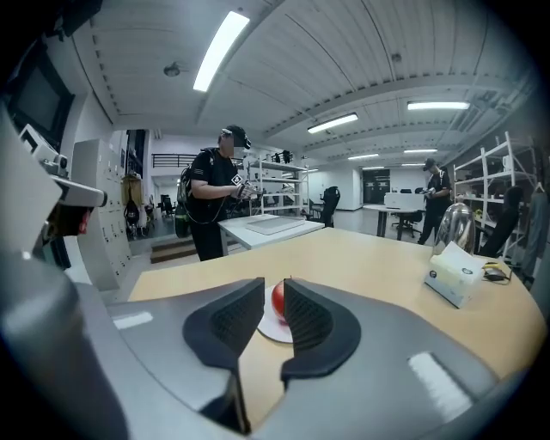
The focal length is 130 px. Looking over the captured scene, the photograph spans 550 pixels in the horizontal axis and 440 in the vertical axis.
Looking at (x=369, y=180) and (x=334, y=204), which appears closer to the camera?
(x=334, y=204)

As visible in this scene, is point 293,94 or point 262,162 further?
point 262,162

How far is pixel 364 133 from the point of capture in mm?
2995

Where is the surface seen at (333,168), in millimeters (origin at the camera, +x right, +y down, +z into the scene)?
(2395, -1919, 4907)

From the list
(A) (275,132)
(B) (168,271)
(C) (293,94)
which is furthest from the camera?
(A) (275,132)

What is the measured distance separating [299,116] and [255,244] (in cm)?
314.4

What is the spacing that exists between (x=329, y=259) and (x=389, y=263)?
20.8 cm

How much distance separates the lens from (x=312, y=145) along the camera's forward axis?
4338 mm

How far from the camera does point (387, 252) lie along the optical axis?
0.406m

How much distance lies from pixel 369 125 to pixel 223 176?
3.888 metres

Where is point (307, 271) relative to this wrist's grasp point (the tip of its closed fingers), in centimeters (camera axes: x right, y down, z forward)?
(10.1, 11.8, 25.6)

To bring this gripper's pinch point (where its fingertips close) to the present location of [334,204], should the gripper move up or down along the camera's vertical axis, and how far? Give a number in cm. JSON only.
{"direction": "up", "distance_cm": 22.0}

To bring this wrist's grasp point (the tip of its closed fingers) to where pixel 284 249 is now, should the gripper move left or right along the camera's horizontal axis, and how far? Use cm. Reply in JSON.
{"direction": "right", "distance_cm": 4.6}

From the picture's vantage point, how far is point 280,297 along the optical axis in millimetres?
180

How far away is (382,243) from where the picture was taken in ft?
1.605

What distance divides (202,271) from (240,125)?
361.9cm

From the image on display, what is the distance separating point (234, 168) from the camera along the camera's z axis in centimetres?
108.6

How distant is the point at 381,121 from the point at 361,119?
546 millimetres

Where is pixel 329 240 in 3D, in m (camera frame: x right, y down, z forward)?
(0.267, 0.126, 0.608)

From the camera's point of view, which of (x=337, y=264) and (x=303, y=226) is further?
(x=303, y=226)

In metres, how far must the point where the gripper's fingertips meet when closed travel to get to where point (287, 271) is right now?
0.297

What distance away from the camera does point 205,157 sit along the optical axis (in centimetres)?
88.9

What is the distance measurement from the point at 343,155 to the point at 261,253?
5516 millimetres

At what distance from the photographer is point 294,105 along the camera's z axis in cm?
218.3

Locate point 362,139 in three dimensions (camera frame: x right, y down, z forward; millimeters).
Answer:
(2593, -2248, 3143)

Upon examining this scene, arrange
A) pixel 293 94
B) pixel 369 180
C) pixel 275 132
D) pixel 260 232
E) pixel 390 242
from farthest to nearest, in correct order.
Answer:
1. pixel 369 180
2. pixel 275 132
3. pixel 293 94
4. pixel 260 232
5. pixel 390 242

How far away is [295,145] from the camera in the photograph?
4.299 metres
